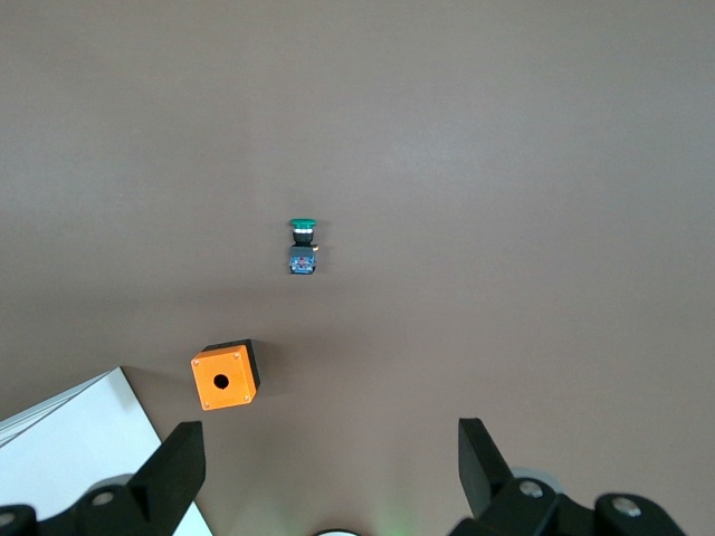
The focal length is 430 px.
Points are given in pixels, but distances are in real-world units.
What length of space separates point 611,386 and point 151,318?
73.0cm

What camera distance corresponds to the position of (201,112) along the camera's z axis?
0.619 m

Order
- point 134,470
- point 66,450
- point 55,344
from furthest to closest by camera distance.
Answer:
point 55,344, point 134,470, point 66,450

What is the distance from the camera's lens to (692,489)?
706 millimetres

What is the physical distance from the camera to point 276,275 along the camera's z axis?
25.76 inches

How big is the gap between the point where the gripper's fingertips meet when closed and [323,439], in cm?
57.4

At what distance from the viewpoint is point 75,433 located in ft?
1.735

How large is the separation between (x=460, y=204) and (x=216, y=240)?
1.207ft

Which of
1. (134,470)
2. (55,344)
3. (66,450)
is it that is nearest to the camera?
(66,450)

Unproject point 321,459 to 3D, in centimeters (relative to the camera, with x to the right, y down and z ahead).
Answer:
(-6.3, 30.8, 70.0)

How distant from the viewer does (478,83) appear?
61.1 cm

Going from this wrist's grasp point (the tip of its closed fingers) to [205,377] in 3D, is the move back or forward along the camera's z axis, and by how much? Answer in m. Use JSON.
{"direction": "forward", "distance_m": 0.450}

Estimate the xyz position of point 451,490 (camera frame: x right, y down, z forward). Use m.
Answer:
(0.152, 0.364, 0.708)

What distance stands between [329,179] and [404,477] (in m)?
0.492

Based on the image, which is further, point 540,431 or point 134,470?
point 540,431

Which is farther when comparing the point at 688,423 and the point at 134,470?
the point at 688,423

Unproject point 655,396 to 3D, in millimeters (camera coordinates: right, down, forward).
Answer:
(471, 203, 682)

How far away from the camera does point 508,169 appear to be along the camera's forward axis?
0.630m

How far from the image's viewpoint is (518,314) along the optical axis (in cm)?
66.2

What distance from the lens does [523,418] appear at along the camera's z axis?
688 mm

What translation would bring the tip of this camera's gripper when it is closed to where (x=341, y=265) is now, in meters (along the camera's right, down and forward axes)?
(-0.017, -0.067, 0.488)

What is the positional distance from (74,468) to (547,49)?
81.8cm

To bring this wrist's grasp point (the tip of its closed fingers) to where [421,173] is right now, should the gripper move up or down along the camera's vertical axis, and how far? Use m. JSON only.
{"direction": "up", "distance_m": 0.200}

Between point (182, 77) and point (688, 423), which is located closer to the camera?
point (182, 77)

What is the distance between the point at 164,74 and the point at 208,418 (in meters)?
0.524

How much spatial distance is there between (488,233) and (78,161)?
615mm

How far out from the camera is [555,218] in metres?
0.640
